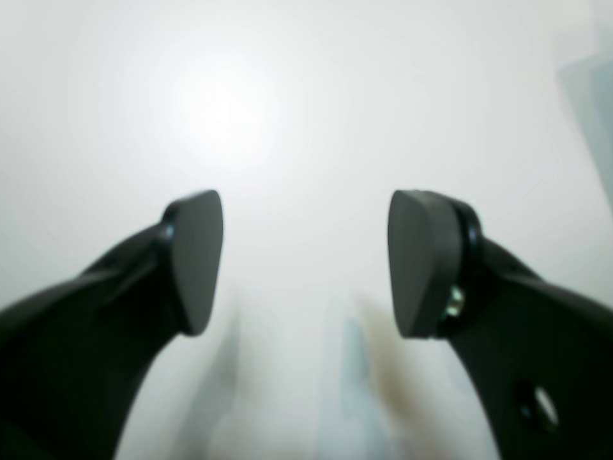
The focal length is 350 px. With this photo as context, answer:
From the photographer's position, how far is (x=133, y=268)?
7.5cm

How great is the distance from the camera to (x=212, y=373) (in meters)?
0.195

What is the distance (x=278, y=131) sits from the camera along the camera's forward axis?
212 millimetres

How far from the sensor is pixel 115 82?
203 millimetres

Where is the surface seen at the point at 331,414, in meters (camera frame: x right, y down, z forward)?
(0.014, 0.104, 0.194)

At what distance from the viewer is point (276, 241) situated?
205 mm

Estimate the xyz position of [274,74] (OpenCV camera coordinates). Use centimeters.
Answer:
(-2.0, -9.5, 21.3)

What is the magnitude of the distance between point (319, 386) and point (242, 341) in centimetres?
5.0

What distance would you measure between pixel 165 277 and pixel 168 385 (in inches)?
5.65

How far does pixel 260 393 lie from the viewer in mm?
194

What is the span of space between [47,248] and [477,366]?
0.220 m

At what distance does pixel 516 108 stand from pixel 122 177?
0.811 feet

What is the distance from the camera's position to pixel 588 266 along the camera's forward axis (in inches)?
8.31

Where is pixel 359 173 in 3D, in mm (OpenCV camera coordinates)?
(32, -34, 212)

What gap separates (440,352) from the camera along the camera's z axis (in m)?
0.200

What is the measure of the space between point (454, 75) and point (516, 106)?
44 mm

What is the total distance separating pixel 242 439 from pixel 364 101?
8.30 inches

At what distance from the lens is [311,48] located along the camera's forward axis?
0.216 m
